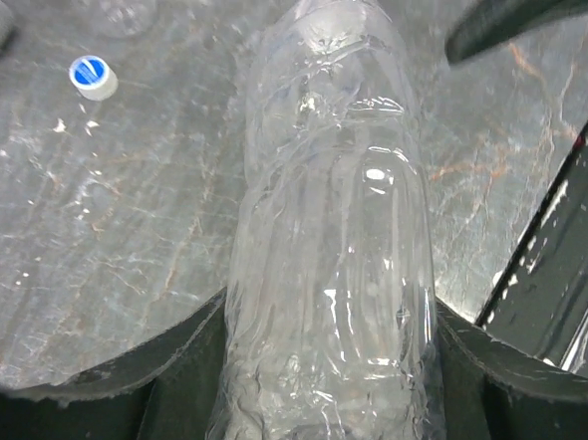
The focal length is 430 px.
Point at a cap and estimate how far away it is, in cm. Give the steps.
Position in the image: (91, 74)
Edges: (78, 89), (108, 65)
Size in pixels = √((108 − 78)² + (89 − 65)²) = 38 px
Physical size ≈ 2.9 cm
Depth = focal length × physical size ÷ size in pixels = 430 × 2.9 ÷ 38 = 32.8 cm
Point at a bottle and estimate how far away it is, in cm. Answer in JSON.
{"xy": [329, 407], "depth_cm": 8.8}
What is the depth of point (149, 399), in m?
0.066
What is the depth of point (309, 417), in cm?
8.7
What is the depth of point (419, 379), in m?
0.094
